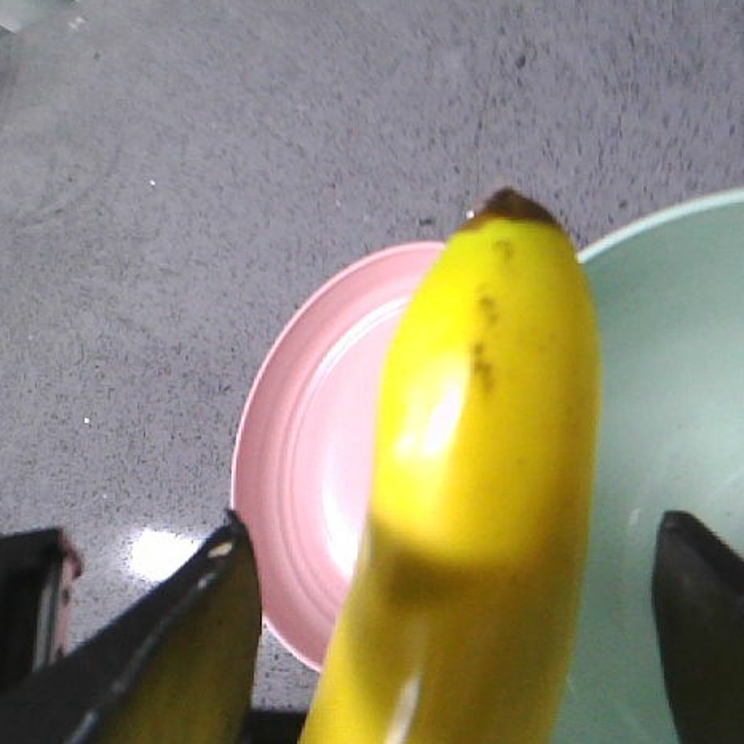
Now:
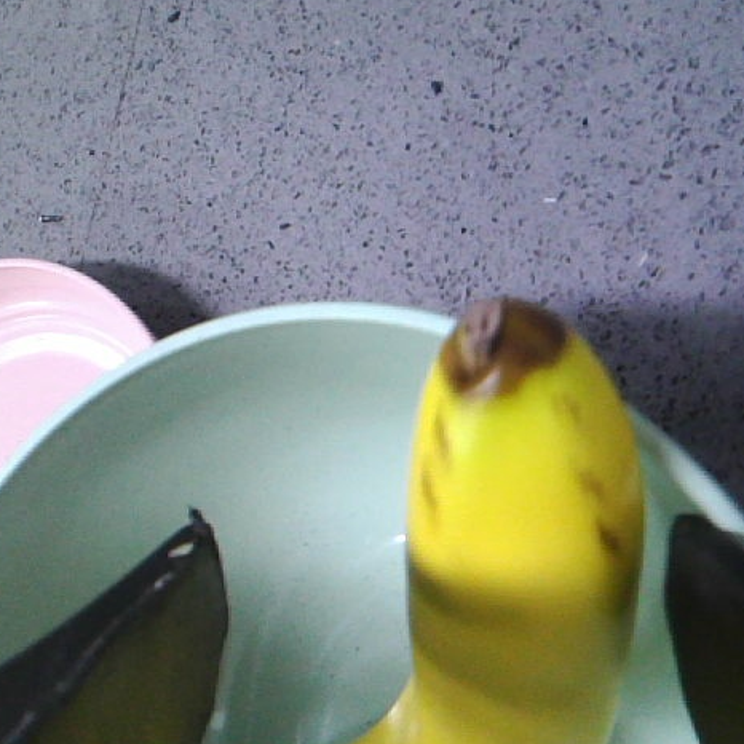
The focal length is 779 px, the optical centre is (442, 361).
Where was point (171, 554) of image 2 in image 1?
on the gripper
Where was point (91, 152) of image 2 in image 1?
[456, 170]
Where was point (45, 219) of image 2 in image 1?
[421, 223]
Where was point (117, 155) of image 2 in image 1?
[477, 169]
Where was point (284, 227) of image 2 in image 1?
[623, 205]
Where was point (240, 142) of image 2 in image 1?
[581, 147]
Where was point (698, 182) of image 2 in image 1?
out of view
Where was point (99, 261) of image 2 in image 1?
hidden
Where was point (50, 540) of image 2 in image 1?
hidden
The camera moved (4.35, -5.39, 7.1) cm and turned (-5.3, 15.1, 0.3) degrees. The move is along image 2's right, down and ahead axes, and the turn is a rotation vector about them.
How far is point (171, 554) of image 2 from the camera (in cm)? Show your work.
In image 1: it moves with the camera, so can't triangulate
Estimated depth ~ 10.2 cm
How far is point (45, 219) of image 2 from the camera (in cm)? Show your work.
In image 1: (421, 223)
Lens distortion: small
Without the rotation = (421, 223) rotated by (5.3, -15.1, -0.3) degrees = (205, 140)
Parallax in x = 205 - 45 = 160 px
Pixels from centre = 205 - 442 = -237 px
Depth = (focal length * move right - pixels from centre * move ahead) / parallax = (779 * 4.35 - (-237) * 7.1) / 160 = (3388.65 - (-1682.7)) / 160 = 5071.35 / 160 = 31.7 cm
